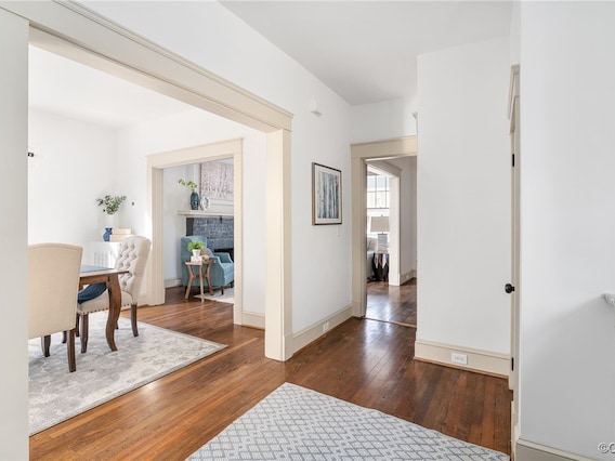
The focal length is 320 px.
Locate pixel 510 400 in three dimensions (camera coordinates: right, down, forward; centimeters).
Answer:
(144, 121, 222)

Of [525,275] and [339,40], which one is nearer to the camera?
[525,275]

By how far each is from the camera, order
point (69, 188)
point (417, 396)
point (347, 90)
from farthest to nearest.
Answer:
point (69, 188), point (347, 90), point (417, 396)

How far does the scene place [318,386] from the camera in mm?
2492

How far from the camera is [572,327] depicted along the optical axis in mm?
1396

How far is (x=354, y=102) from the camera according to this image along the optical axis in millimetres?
4217

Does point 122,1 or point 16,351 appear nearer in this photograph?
point 16,351

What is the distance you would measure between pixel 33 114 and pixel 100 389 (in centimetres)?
423

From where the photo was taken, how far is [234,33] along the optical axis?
250 centimetres

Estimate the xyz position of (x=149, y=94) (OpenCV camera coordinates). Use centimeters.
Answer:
(-195, -169, 406)

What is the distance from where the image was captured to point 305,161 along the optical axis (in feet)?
11.1

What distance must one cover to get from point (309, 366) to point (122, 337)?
7.12ft

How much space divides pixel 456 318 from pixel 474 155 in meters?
1.45

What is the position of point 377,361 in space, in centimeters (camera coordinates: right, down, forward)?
(64, 120, 291)

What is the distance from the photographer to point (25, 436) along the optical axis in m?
1.40

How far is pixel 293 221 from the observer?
3.18m

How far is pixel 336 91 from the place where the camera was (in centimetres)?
391

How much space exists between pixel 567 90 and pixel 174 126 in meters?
4.69

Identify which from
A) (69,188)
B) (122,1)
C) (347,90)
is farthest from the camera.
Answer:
(69,188)

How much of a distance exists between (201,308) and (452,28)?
452 cm

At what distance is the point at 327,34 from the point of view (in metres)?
2.72

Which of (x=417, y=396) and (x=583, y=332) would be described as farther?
(x=417, y=396)

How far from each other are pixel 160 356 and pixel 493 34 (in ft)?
13.4
